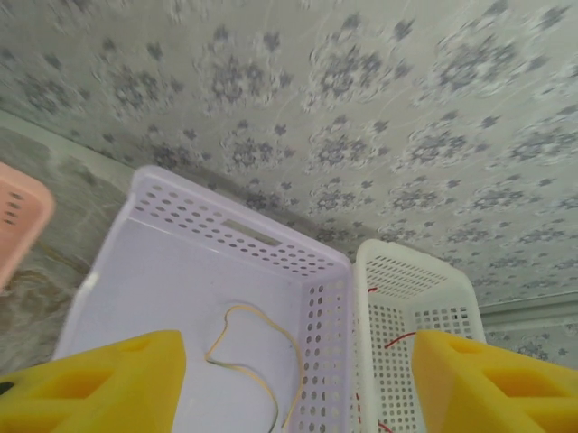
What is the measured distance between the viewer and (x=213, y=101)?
0.966 ft

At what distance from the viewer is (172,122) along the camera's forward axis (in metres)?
0.320

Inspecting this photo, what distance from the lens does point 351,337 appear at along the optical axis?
1.200ft

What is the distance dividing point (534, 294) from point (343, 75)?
1.891 ft

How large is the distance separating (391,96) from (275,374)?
0.308m

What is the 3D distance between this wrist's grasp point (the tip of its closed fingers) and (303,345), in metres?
0.342

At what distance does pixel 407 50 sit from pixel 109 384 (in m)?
0.252

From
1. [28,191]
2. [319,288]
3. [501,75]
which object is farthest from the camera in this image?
[319,288]

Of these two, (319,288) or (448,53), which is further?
(319,288)

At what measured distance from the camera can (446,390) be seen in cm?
7.4

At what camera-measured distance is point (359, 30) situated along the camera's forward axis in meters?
0.230

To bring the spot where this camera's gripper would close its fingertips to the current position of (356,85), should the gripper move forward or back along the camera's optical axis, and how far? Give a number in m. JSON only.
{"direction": "forward", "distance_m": 0.175}

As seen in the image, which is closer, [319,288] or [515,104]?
[515,104]

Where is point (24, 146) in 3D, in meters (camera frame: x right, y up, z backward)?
(-0.241, 0.063, -0.315)

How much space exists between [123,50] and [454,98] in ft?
0.826

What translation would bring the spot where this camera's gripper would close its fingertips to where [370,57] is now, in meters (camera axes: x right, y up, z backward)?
(0.053, 0.147, -0.154)

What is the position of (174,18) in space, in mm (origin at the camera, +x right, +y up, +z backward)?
(-79, 132, -234)

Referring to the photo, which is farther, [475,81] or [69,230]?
[69,230]

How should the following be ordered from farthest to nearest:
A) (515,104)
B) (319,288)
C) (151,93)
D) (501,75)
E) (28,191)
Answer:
(319,288) > (151,93) > (515,104) > (501,75) > (28,191)

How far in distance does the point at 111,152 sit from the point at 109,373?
0.347 metres

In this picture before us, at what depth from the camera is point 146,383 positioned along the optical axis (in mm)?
73

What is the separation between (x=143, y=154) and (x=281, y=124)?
15.5 cm

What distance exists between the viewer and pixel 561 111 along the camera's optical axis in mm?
271

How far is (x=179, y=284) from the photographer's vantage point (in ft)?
1.165

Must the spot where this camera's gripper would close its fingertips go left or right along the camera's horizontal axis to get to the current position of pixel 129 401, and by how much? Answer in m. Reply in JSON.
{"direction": "left", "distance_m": 0.032}

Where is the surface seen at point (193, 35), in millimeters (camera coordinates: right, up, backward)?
(-69, 126, -244)

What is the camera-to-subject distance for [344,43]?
23.9cm
